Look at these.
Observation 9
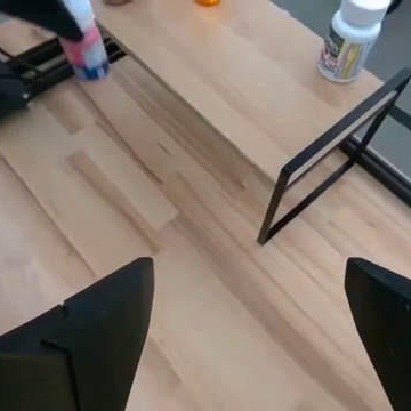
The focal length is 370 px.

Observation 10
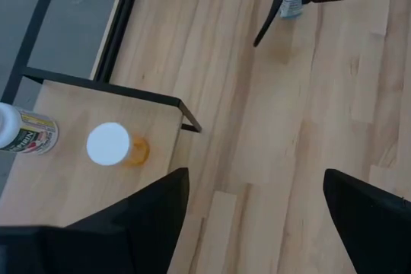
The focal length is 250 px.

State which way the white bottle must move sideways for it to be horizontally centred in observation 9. Left.
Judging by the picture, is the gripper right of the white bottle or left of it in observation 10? Right.
